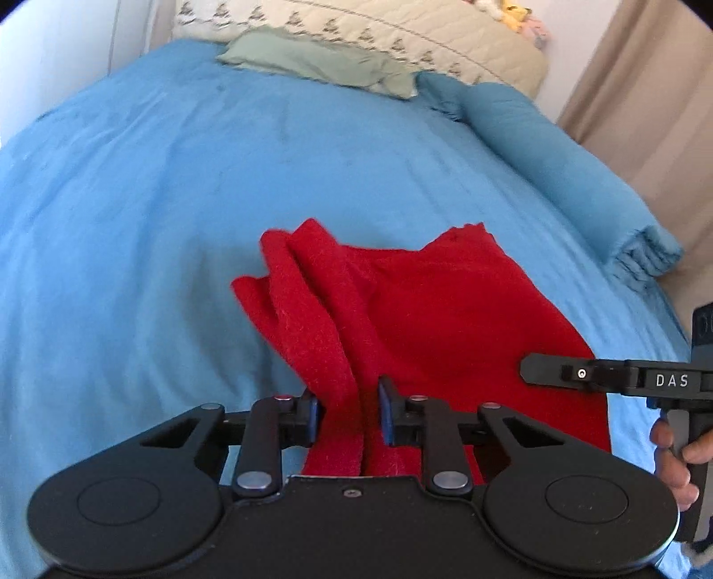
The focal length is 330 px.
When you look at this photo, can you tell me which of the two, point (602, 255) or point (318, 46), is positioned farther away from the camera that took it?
point (318, 46)

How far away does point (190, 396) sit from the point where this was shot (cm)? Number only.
17.7

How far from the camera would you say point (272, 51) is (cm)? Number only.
75.6

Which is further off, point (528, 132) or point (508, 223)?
point (528, 132)

